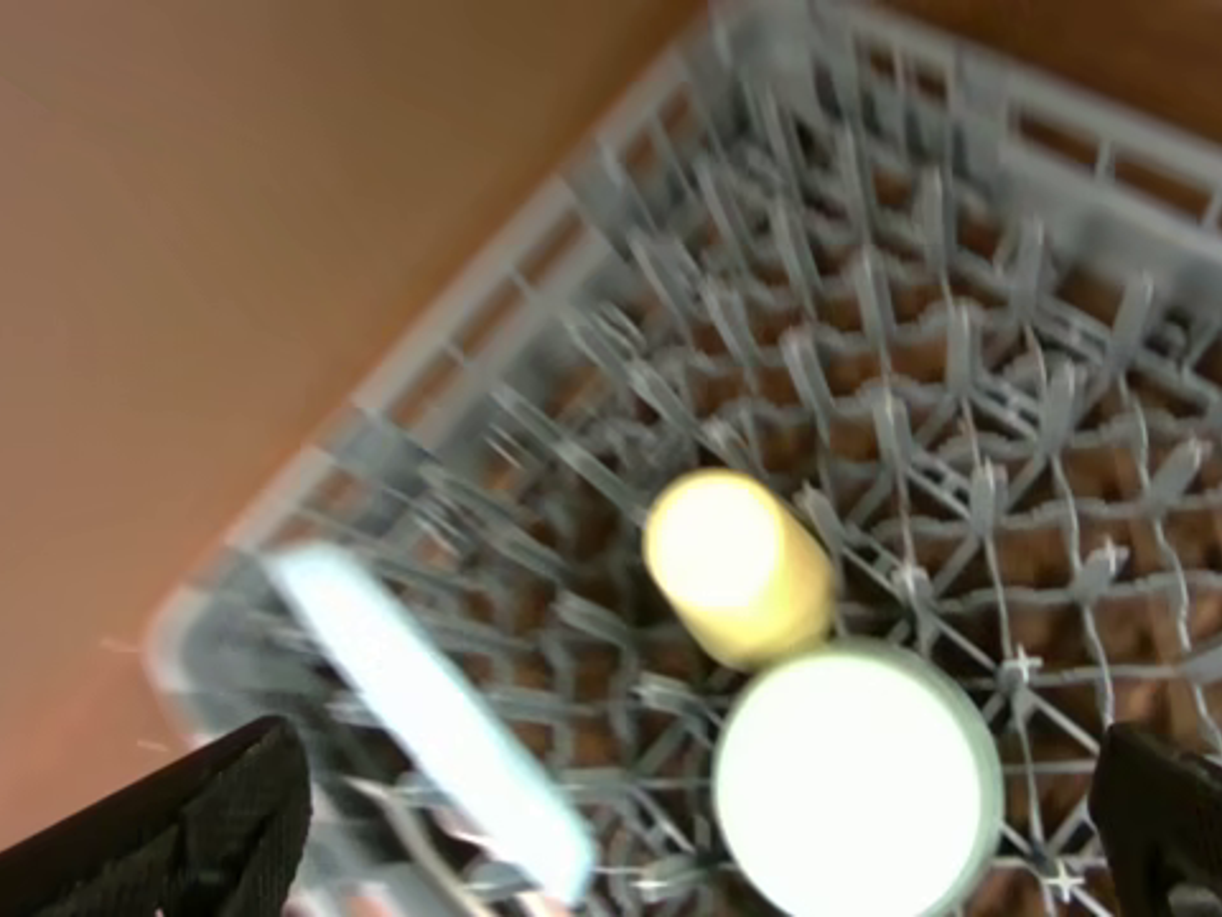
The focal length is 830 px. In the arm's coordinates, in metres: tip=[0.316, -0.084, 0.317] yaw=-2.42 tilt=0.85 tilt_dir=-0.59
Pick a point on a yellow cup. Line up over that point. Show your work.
Yellow cup: pixel (739, 564)
Spot straight below the gripper: (878, 781)
Error right in the picture ≈ -0.046 m
Error up in the picture ≈ 0.079 m
Picture right, in the arm's axes = (cos(yaw), sin(yaw)) = (cos(-2.42), sin(-2.42)) = (-0.751, -0.661)
Picture up, in the arm's axes = (-sin(yaw), cos(yaw)) = (0.661, -0.751)
Move = error right × picture right + error up × picture up = -0.046 × (-0.751, -0.661) + 0.079 × (0.661, -0.751) = (0.087, -0.029) m
New position = tip + move = (0.316, -0.084) + (0.087, -0.029) = (0.403, -0.113) m
Distance to move = √(0.087² + (-0.029)²) = 0.092 m
Lined up to begin with (within 0.02 m)? 0.092 ≥ 0.02, so no
